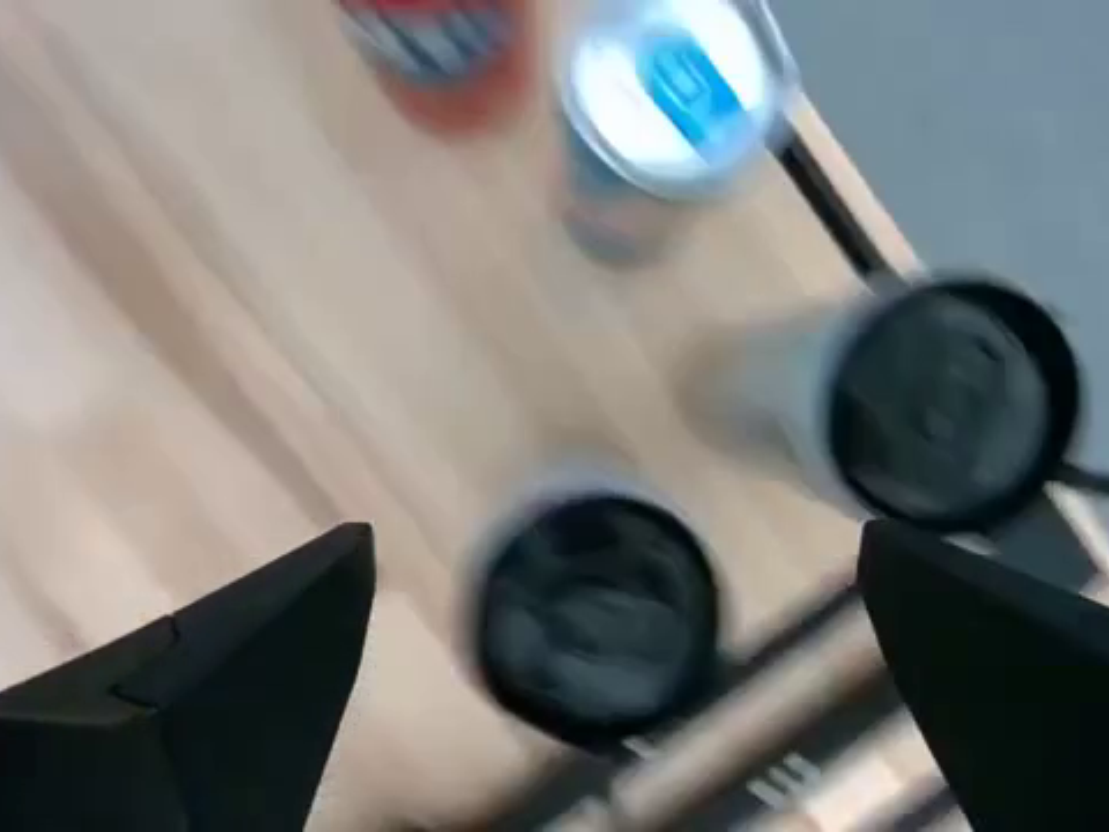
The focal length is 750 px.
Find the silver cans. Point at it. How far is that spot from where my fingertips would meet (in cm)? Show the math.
Where the fingertips would meet: at (629, 545), depth ≈ 10.9 cm
Silver cans: at (682, 93), depth ≈ 16.7 cm
Forward = object depth - fingertip depth = 16.7 - 10.9 = 5.8 cm
Right of the fingertips ≈ 1.8 cm
Down from the fingertips ≈ -9.1 cm
Straight-line distance = sqrt(forward^2 + right^2 + down^2) = sqrt(5.8^2 + 1.8^2 + (-9.1)^2) = 10.9 cm
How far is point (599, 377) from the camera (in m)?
0.30
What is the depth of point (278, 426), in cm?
34.6
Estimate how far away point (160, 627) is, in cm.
7.1
